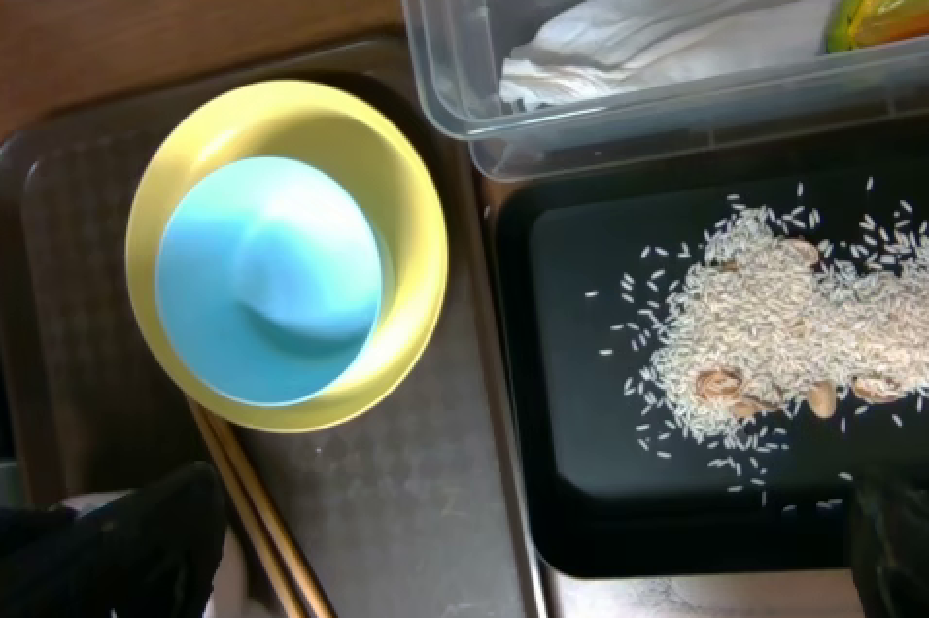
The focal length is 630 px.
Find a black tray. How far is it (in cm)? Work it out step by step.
Location: (634, 514)
Edges: (822, 137), (839, 566)
Size in pixels = sqrt((839 - 822)**2 + (566 - 137)**2) = 429 px
Real size ~ 20.1 cm
Depth = focal length * real size / size in pixels = 630 * 20.1 / 429 = 29.5 cm
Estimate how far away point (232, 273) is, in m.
0.350
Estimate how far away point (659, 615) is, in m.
0.328
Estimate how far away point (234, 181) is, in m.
0.316
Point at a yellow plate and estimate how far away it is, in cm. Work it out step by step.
Location: (284, 117)
Edges: (286, 80), (286, 430)
Size in pixels = 430 - 80 = 350 px
Real size ~ 18.6 cm
Depth = focal length * real size / size in pixels = 630 * 18.6 / 350 = 33.5 cm
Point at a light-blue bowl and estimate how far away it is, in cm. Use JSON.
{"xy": [271, 255], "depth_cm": 35.0}
